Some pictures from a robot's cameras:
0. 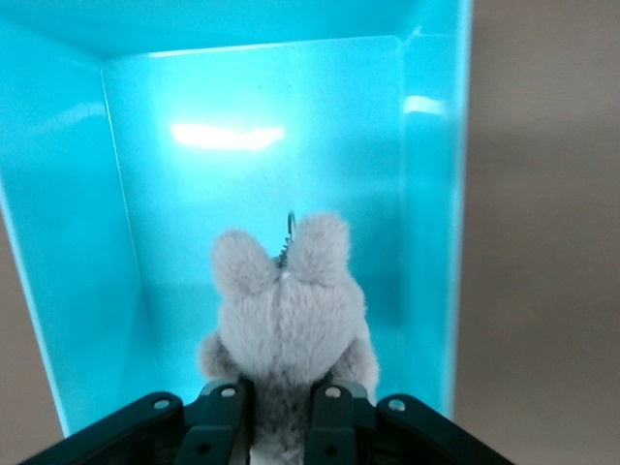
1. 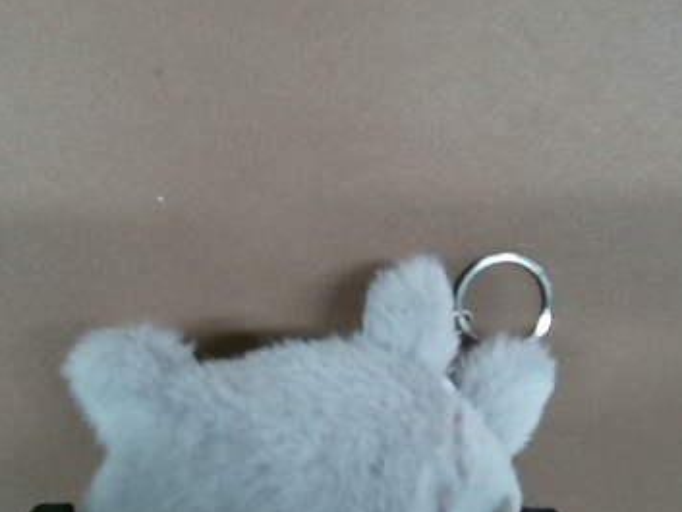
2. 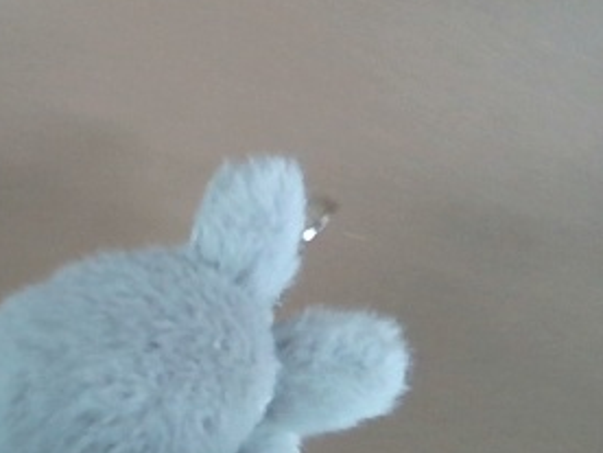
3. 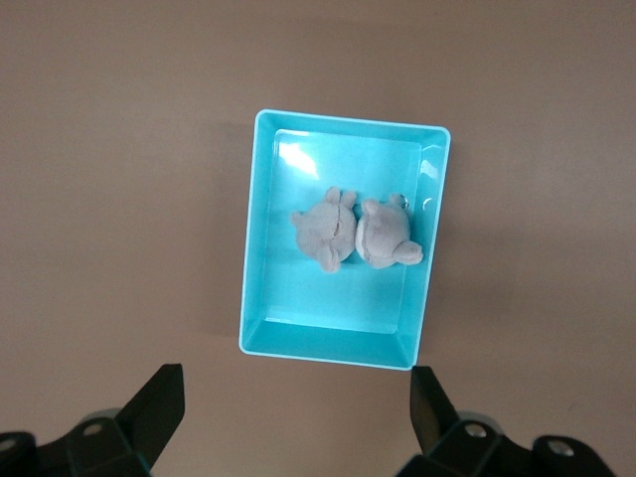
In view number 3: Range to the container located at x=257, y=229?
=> The container located at x=257, y=229 sits about 0.541 meters away.
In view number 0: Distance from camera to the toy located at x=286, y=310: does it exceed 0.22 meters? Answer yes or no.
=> no
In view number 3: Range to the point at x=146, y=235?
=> I'd say 0.601 meters.
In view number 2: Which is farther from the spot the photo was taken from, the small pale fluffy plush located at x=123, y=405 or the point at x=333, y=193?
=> Probably the point at x=333, y=193.
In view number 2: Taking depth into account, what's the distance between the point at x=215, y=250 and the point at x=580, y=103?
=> That's roughly 0.160 meters.
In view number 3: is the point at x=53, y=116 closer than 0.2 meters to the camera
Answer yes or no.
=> no
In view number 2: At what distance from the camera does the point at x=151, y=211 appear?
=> It's roughly 0.273 meters from the lens.
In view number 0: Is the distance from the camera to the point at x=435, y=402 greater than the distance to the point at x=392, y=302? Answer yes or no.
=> no
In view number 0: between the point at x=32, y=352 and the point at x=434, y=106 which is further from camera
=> The point at x=32, y=352 is further away.
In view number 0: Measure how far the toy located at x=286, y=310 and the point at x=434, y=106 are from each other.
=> Roughly 0.150 meters in a straight line.
